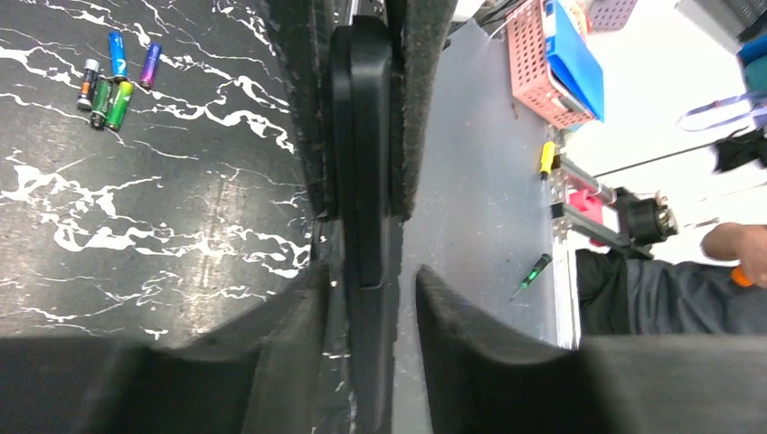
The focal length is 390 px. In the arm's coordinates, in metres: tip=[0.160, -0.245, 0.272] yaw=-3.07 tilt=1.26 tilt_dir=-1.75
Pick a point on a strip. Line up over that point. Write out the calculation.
Strip: at (369, 180)
Spot straight below the gripper: (192, 307)
Offset right in the picture ≈ -0.044 m (as if seen from straight overhead; perspective puts the point's pixel right of the landing spot)
Offset up in the picture ≈ 0.005 m
Picture right, in the arm's axes = (cos(yaw), sin(yaw)) = (cos(-3.07), sin(-3.07)) = (-0.997, -0.072)
Picture up, in the arm's axes = (-sin(yaw), cos(yaw)) = (0.072, -0.997)
Move = offset right · picture right + offset up · picture up = -0.044 · (-0.997, -0.072) + 0.005 · (0.072, -0.997) = (0.044, -0.002) m
Target = tip + move = (0.160, -0.245) + (0.044, -0.002) = (0.204, -0.247) m
Distance to move = √(0.044² + (-0.002)²) = 0.044 m
Lined up already (within 0.02 m)? 0.044 ≥ 0.02, so no
